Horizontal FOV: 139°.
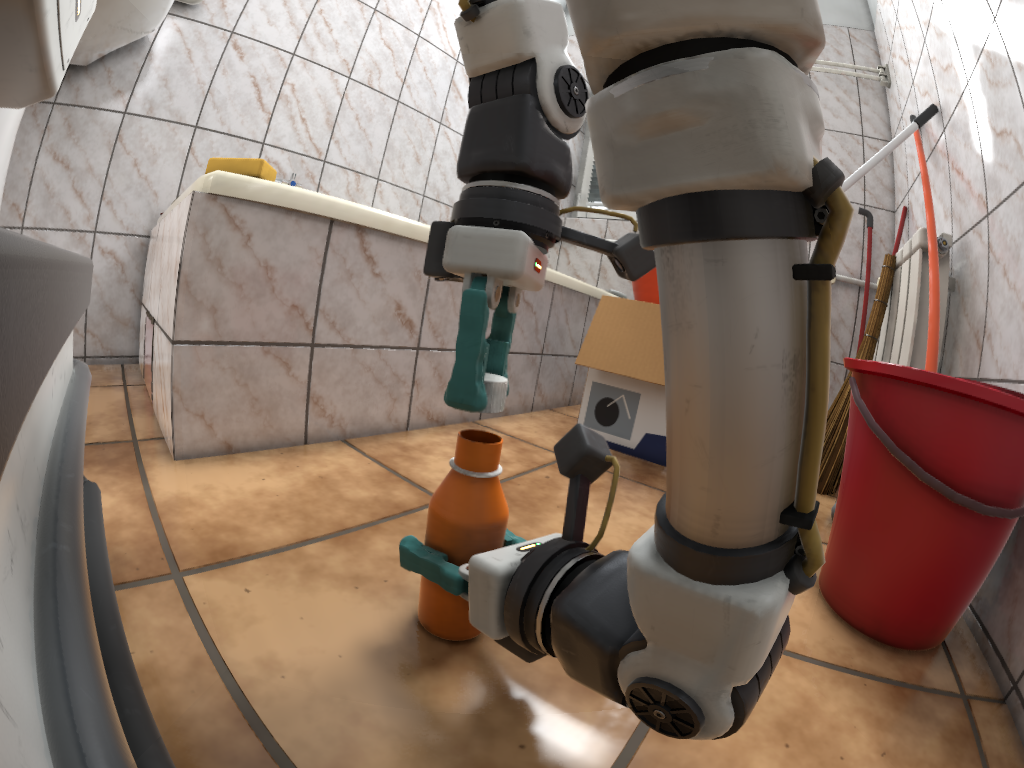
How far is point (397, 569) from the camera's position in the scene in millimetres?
348

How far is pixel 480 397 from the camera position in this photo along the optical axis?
236 millimetres

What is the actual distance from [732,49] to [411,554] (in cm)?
29.3

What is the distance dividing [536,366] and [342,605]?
0.832m

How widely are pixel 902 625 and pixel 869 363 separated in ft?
0.919

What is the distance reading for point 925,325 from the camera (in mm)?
541

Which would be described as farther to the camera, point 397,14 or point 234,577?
point 397,14

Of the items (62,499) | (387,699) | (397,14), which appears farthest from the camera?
(397,14)

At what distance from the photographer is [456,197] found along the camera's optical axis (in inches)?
59.91

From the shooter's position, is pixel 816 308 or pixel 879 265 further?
pixel 879 265

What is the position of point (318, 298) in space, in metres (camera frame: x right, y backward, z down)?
(-0.275, -0.549, -0.122)

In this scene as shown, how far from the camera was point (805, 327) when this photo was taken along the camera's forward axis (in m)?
0.091

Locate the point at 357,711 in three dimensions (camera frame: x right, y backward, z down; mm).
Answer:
(-93, -188, 197)

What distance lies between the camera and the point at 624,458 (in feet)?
2.690

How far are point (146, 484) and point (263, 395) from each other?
20.8 cm

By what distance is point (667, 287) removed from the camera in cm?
10.5

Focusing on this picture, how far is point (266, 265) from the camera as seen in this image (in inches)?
18.52

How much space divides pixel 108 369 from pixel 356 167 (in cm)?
92.8

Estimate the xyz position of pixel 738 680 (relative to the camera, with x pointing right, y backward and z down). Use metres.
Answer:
(0.076, -0.103, 0.100)

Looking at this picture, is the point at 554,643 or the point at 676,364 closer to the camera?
the point at 676,364

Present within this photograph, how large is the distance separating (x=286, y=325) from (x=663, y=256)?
54.3 centimetres

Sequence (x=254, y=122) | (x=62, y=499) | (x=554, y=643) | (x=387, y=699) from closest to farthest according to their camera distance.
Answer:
(x=62, y=499) < (x=554, y=643) < (x=387, y=699) < (x=254, y=122)

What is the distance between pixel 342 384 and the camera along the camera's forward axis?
617 millimetres
